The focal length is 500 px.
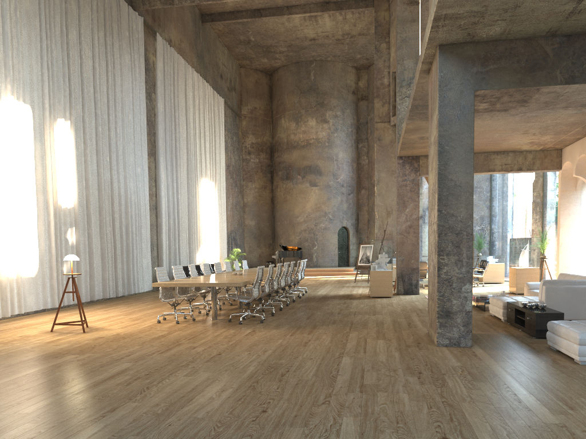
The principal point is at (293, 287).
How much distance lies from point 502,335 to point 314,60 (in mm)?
23807

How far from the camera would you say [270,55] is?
26.4 m

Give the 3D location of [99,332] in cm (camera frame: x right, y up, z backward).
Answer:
(-315, -74, -820)

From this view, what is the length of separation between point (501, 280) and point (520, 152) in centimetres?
581

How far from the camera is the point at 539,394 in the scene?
4404 millimetres

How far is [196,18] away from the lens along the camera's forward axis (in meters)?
21.2

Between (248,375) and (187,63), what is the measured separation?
17776 mm

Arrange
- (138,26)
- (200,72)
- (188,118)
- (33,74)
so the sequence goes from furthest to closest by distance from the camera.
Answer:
(200,72) → (188,118) → (138,26) → (33,74)

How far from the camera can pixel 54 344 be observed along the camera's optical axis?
23.5 ft

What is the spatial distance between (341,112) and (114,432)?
2670cm

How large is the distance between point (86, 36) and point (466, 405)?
13135mm

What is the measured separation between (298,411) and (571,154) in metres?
11.9

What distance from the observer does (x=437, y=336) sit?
6.61 metres

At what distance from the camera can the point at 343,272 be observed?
83.7 ft

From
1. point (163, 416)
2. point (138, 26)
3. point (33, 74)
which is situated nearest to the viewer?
point (163, 416)

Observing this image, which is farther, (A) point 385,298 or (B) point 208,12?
(B) point 208,12

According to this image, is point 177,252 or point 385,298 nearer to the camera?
point 385,298

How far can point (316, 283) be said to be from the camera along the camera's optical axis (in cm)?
1951

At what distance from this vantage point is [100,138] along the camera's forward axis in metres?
13.3

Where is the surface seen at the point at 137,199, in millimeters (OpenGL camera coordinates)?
(-4774, 2704, -15396)

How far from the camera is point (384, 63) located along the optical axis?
20.5 m

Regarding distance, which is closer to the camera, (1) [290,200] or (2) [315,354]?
(2) [315,354]

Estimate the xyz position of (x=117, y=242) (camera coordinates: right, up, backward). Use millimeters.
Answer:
(-4944, 1276, -14129)
